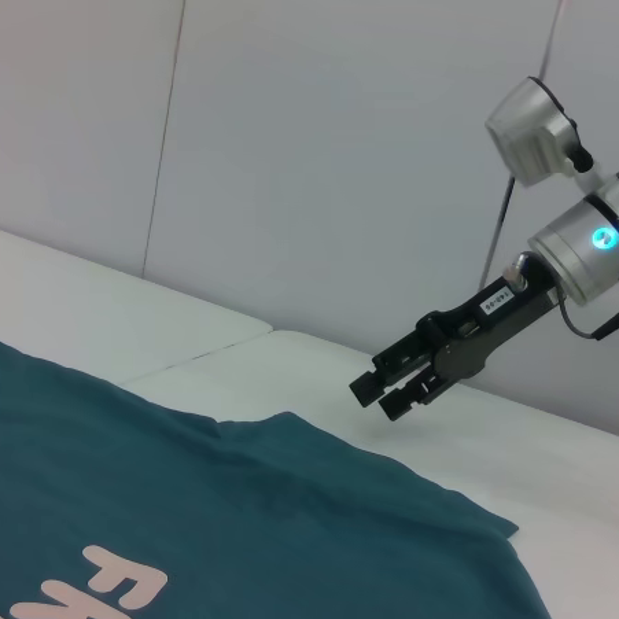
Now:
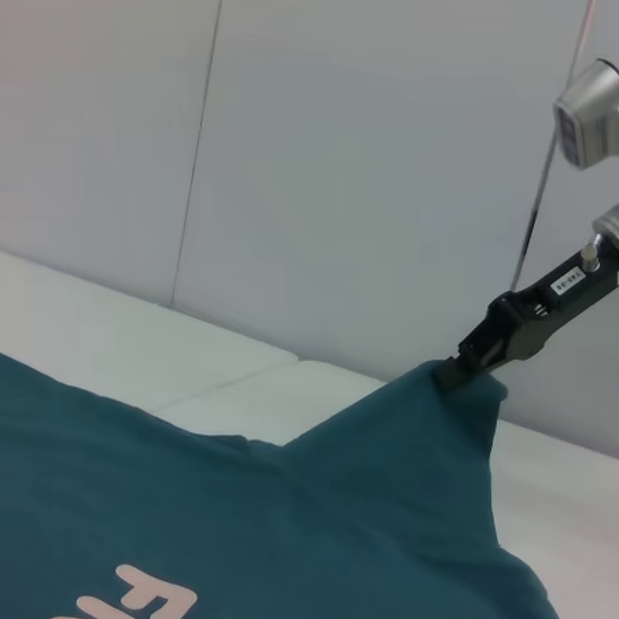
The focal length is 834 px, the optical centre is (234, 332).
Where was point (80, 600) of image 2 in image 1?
[45, 584]
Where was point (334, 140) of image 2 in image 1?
[308, 105]
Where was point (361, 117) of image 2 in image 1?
[336, 80]
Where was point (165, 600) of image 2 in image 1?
[134, 582]
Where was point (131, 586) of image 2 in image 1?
[98, 568]
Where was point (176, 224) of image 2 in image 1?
[146, 191]
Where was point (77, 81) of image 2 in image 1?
[42, 41]
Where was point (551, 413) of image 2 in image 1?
[524, 383]
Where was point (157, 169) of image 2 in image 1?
[126, 134]
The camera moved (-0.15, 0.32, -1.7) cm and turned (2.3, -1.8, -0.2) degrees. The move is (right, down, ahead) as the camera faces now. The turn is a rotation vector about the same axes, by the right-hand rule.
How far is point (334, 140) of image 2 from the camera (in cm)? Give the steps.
Same point in image 1: (308, 105)
Lens distortion: small
With the camera's turn undone = (308, 105) rotated by (-2.3, 1.8, 0.2) degrees = (334, 140)
Shift in x = 334 - 334 = 0 px, too small to triangulate
Estimated depth ≈ 90.7 cm
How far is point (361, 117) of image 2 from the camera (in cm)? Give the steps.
Same point in image 1: (336, 80)
Lens distortion: small
With the camera's turn undone = (336, 80) rotated by (-2.3, 1.8, 0.2) degrees = (362, 116)
Shift in x = 362 - 361 = 1 px, too small to triangulate
Estimated depth ≈ 88.9 cm
